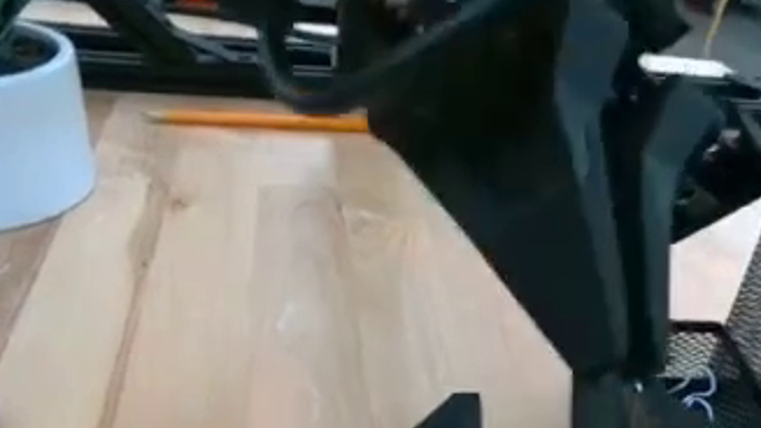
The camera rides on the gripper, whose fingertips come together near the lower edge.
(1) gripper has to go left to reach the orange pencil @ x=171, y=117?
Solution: yes
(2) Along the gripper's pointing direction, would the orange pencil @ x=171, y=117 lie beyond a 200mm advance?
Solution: yes
